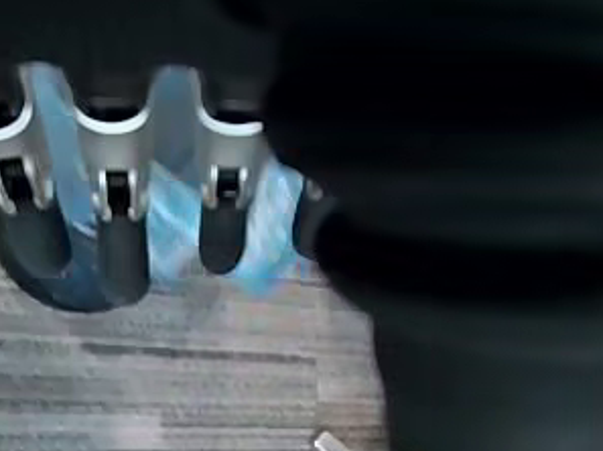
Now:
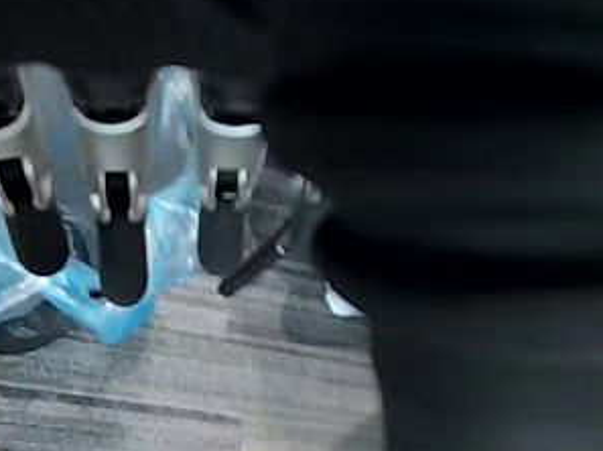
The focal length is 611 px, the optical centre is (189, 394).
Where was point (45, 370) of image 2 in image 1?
[129, 325]
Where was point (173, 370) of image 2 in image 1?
[247, 316]
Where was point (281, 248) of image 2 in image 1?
hidden
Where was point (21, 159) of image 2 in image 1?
on the gripper
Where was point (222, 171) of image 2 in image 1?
on the gripper
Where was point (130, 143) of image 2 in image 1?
on the gripper
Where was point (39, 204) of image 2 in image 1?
on the gripper
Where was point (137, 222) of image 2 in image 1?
on the gripper
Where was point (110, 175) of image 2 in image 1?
on the gripper
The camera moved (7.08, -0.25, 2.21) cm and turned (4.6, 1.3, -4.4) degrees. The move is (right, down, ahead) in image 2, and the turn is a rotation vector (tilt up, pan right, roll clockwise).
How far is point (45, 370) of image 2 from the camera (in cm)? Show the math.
In image 1: (129, 325)
Lens distortion: small
Corrected for the turn = (129, 325) rotated by (-4.6, -1.3, 4.4) degrees = (119, 369)
Shift in x = 119 - 45 = 74 px
Pixels from centre = 119 - 189 = -70 px
Depth = (focal length * move right - pixels from centre * move ahead) / shift = (611 * 7.08 - (-70) * 2.21) / 74 = (4325.88 - (-154.7)) / 74 = 4480.58 / 74 = 60.5 cm
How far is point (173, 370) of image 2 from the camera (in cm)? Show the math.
In image 1: (247, 316)
Lens distortion: small
Corrected for the turn = (247, 316) rotated by (-4.6, -1.3, 4.4) degrees = (237, 370)
Shift in x = 237 - 173 = 64 px
Pixels from centre = 237 - 189 = 48 px
Depth = (focal length * move right - pixels from centre * move ahead) / shift = (611 * 7.08 - 48 * 2.21) / 64 = (4325.88 - 106.08) / 64 = 4219.8 / 64 = 65.9 cm
